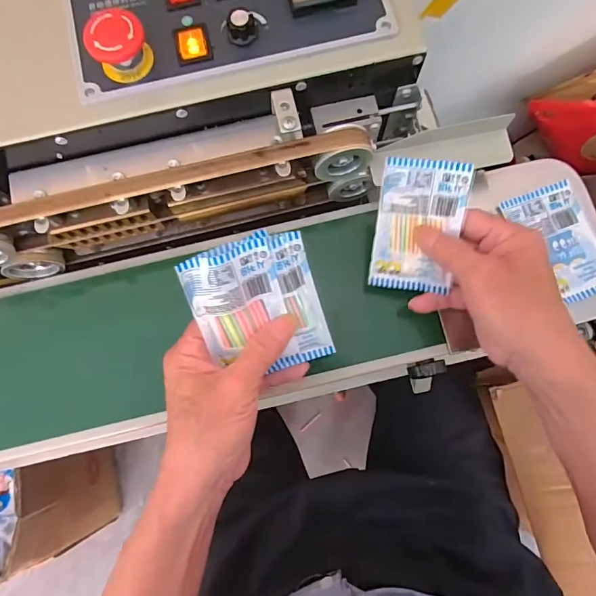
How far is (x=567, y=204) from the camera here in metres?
0.38

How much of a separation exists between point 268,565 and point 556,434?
0.30 meters

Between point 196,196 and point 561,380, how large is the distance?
297 millimetres

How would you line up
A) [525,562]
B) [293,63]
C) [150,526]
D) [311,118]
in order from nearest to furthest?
[150,526] < [293,63] < [311,118] < [525,562]

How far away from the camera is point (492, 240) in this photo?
31.3 cm

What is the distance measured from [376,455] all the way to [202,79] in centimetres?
46.9

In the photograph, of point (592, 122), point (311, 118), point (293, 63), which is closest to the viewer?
point (293, 63)

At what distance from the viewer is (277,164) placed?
12.66 inches

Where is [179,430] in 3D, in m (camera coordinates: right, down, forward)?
(-0.077, 0.086, 0.277)

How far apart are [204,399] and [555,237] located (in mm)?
328

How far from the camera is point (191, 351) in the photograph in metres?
0.30

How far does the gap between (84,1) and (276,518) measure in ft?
1.59

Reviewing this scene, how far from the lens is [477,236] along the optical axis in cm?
32.5

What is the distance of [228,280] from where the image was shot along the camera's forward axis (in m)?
0.28

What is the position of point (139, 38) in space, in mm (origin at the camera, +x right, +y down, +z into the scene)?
(-106, -173, 285)

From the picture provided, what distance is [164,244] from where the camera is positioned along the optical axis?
41.5 cm

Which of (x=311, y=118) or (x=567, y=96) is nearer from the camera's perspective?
(x=311, y=118)

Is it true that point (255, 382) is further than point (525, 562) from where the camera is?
No

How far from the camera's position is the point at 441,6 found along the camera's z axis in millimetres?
535

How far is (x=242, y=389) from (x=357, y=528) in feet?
0.86

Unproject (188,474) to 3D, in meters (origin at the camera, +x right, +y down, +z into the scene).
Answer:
(-0.069, 0.111, 0.270)

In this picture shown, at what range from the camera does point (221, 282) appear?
11.13 inches

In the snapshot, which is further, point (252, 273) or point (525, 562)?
point (525, 562)
